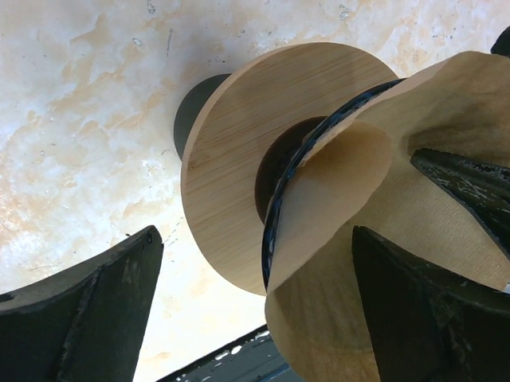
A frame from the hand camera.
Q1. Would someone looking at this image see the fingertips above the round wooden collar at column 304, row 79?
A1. No.

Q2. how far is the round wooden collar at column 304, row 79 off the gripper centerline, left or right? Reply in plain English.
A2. Something like 1.9 centimetres to the right.

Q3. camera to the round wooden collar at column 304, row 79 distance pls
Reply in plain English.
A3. Depth: 13.8 centimetres.

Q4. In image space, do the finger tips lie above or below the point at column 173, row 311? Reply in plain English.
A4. The finger tips appear above the point at column 173, row 311 in the picture.

